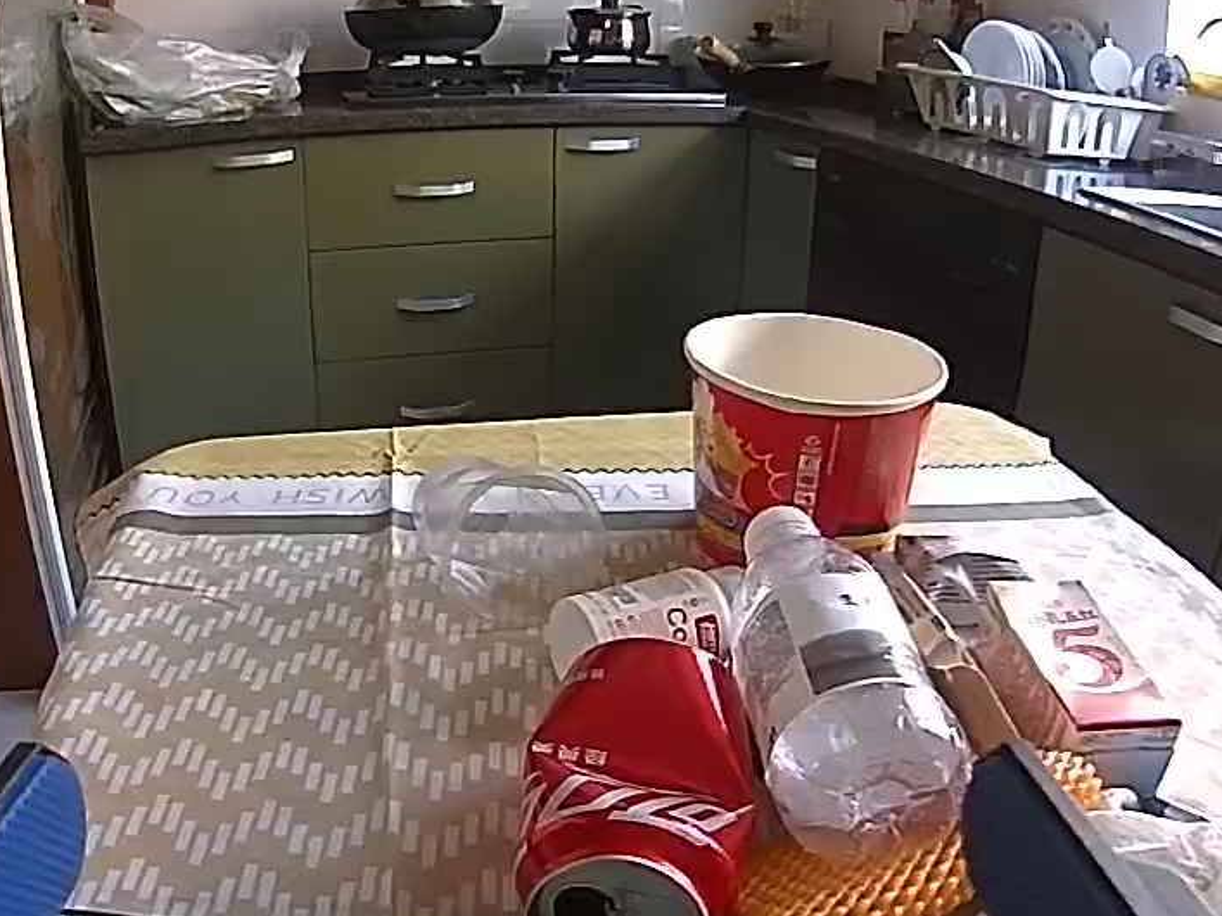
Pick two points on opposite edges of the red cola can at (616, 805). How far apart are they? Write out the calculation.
Physical size ≈ 6.8 cm
Endpoints: (525, 798), (752, 816)
Size in pixels = sqrt((752 - 525)^2 + (816 - 798)^2) = 228 px
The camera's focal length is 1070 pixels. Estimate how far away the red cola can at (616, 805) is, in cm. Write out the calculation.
Depth = focal length * physical size / size in pixels = 1070 * 6.8 / 228 = 31.9 cm
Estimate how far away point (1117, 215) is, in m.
1.11
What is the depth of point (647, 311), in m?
2.15
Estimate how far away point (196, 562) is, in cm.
53.2
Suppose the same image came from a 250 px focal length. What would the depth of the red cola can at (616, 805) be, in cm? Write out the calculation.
Depth = focal length * physical size / size in pixels = 250 * 6.8 / 228 = 7.5 cm
